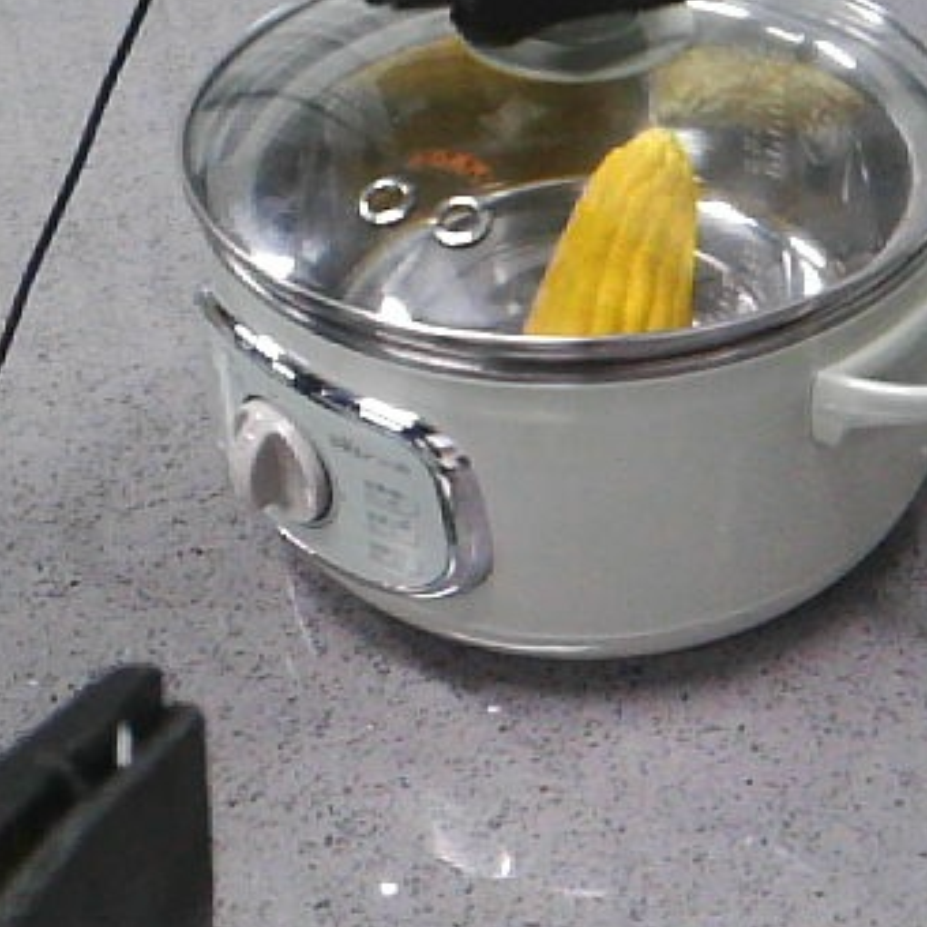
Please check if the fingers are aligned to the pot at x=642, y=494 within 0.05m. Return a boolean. false
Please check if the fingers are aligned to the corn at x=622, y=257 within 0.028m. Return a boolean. false
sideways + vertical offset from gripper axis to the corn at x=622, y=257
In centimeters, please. right: 1.0 / down: 4.4
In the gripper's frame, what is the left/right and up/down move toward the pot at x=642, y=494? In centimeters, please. right: 1.3 / down: 8.2
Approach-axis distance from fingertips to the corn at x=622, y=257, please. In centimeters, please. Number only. 32.4
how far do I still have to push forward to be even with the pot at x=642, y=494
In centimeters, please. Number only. 22.6
